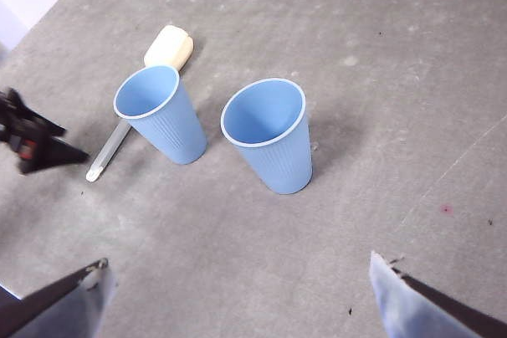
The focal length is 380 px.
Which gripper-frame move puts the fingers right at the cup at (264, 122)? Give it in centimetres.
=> Right 2.1 cm, up 0.0 cm, forward 29.3 cm.
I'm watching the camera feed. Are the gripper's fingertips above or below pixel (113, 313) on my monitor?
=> Above.
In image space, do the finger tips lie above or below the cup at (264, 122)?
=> Below.
